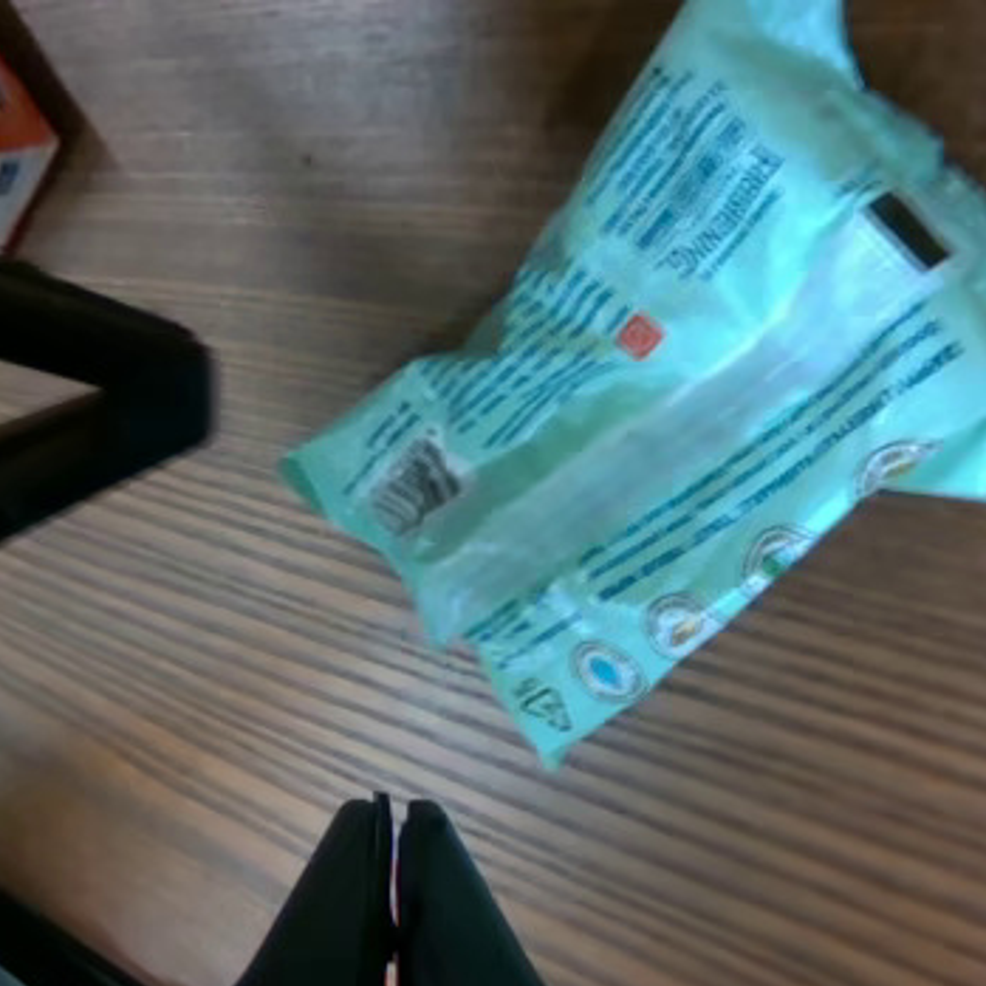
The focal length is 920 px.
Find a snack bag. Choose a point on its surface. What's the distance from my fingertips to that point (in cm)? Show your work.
Where the fingertips would meet: at (390, 843), depth ≈ 9.5 cm
Snack bag: at (769, 348), depth ≈ 11.8 cm
Forward = object depth − fingertip depth = 11.8 − 9.5 = 2.3 cm
Right of the fingertips ≈ 4.9 cm
Down from the fingertips ≈ -5.5 cm
Straight-line distance = √(forward² + right² + down²) = √(2.3² + 4.9² + (-5.5)²) = 7.7 cm
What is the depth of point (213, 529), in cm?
24.2
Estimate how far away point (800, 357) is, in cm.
11.5
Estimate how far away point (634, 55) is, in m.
0.147
